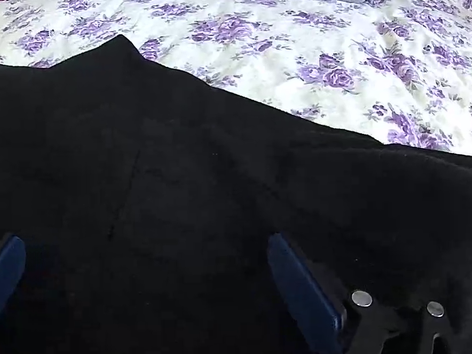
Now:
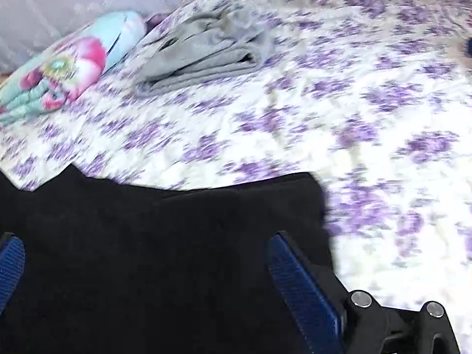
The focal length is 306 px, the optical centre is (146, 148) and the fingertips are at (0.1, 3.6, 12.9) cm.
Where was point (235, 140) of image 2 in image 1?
[368, 74]
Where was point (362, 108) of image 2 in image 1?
out of view
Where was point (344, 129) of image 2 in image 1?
out of view
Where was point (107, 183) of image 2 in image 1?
[185, 79]
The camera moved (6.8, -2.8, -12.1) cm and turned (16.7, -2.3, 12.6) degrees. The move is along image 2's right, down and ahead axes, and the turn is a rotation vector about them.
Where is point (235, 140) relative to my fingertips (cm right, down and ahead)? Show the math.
Match in image 1: (368, 74)
Lens distortion: too large to triangulate
Depth ≈ 30.2 cm
Right of the camera ≈ 9.1 cm
Down from the camera ≈ -0.9 cm
Offset = (right, down, depth) - fingertips = (9.1, -0.9, 30.2) - (0.1, 3.6, 12.9) = (9.0, -4.5, 17.3) cm
Would closing now pinch that exact spot? no
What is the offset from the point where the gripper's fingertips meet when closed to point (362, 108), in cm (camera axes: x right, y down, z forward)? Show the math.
Match in image 1: out of view, so can't triangulate
Depth ≈ 25.3 cm
Right of the camera ≈ 22.1 cm
Down from the camera ≈ -4.1 cm
Offset = (right, down, depth) - fingertips = (22.1, -4.1, 25.3) - (0.1, 3.6, 12.9) = (22.0, -7.7, 12.4) cm
Would closing now pinch that exact spot? no
